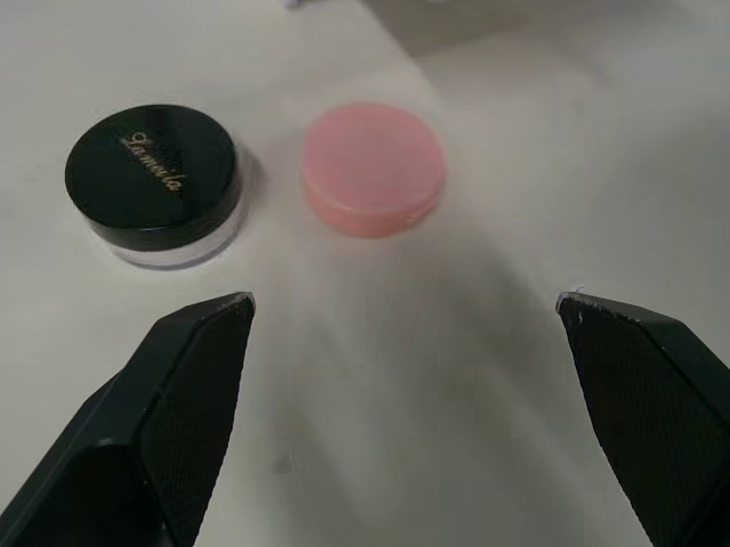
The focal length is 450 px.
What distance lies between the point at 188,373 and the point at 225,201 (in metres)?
0.091

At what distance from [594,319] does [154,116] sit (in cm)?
15.0

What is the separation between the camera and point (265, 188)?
17.6cm

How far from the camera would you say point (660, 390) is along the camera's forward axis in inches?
2.67

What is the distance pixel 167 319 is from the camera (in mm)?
77

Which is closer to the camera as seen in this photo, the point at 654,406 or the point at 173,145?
the point at 654,406

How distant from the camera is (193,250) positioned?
15.2 cm

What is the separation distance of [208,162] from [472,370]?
0.111 metres

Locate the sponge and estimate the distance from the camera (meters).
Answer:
[372, 168], 0.172 meters

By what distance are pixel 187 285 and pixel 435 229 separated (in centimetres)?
9.2

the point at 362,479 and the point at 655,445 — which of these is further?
the point at 362,479

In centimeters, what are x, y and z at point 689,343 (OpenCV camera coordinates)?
(5.1, 1.2, 7.0)

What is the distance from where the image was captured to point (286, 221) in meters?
0.170

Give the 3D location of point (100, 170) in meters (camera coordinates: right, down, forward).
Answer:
(-0.084, -0.031, 0.144)

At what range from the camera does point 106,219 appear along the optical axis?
5.40 inches

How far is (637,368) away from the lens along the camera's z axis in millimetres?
74

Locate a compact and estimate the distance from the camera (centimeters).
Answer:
(154, 168), 14.7 centimeters

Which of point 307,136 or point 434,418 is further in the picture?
point 307,136

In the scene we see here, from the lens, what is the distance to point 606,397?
0.082 m
